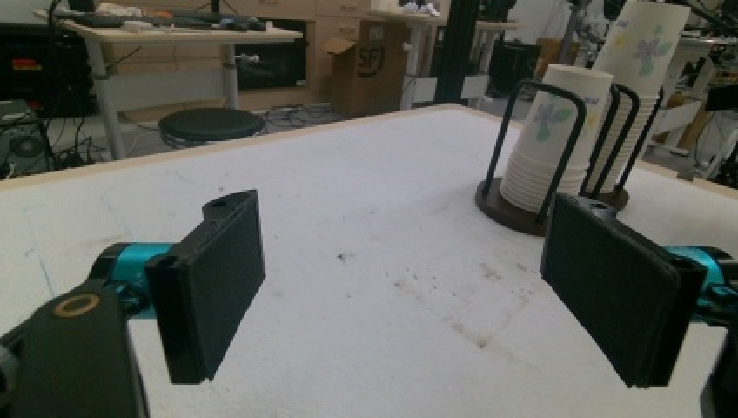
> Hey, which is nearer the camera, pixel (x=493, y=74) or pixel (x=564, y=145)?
Pixel (x=564, y=145)
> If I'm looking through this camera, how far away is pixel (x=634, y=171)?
Approx. 53.9 centimeters
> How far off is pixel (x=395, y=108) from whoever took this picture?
Approx. 286.7 centimeters
